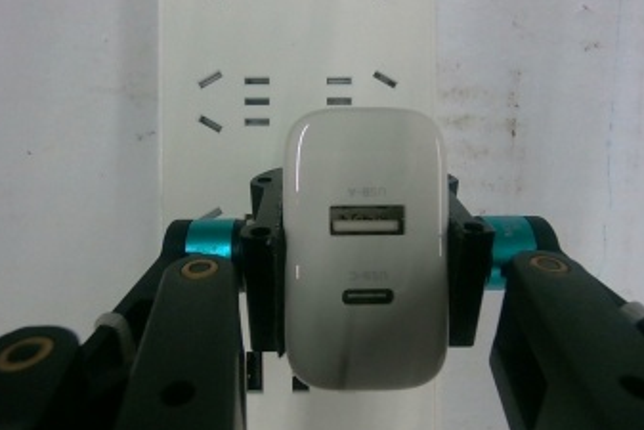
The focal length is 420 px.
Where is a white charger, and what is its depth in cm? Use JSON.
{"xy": [365, 295], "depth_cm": 8.8}
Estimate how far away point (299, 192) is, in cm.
8.8
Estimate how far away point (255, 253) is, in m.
0.083
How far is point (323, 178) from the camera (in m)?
0.088
